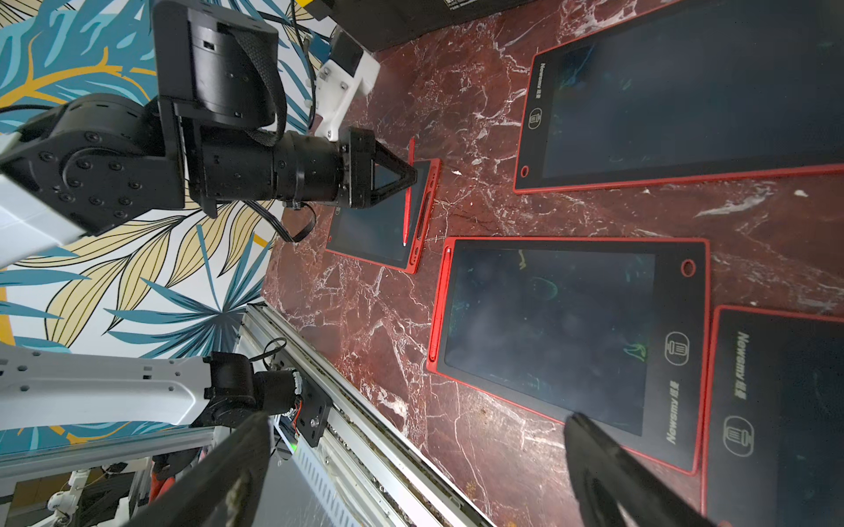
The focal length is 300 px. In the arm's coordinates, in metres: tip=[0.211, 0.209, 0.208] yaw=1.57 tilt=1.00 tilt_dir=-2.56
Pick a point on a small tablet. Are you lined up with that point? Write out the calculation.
Small tablet: pixel (569, 324)
Going straight down, the gripper lands at: (574, 391)
Error right in the picture: about 0.004 m
Error up in the picture: about 0.048 m
Picture right, in the arm's axes = (cos(yaw), sin(yaw)) = (cos(1.57), sin(1.57)) = (0.001, 1.000)
Picture up, in the arm's axes = (-sin(yaw), cos(yaw)) = (-1.000, 0.001)
Move = error right * picture right + error up * picture up = 0.004 * (0.001, 1.000) + 0.048 * (-1.000, 0.001) = (-0.048, 0.004) m
Goal = tip + move = (0.211, 0.209) + (-0.048, 0.004) = (0.163, 0.213) m
Distance to move = sqrt((-0.048)^2 + 0.004^2) = 0.048 m
Lined up (within 0.02 m)? 0.048 >= 0.02, so no
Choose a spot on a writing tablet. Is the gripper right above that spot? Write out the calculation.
Writing tablet: pixel (701, 92)
Going straight down, the gripper lands at: (574, 391)
Error right in the picture: about 0.117 m
Error up in the picture: about 0.197 m
Picture right, in the arm's axes = (cos(yaw), sin(yaw)) = (cos(1.57), sin(1.57)) = (0.001, 1.000)
Picture up, in the arm's axes = (-sin(yaw), cos(yaw)) = (-1.000, 0.001)
Move = error right * picture right + error up * picture up = 0.117 * (0.001, 1.000) + 0.197 * (-1.000, 0.001) = (-0.197, 0.117) m
Goal = tip + move = (0.211, 0.209) + (-0.197, 0.117) = (0.014, 0.326) m
Distance to move = sqrt((-0.197)^2 + 0.117^2) = 0.229 m
Lined up (within 0.02 m)? 0.229 >= 0.02, so no
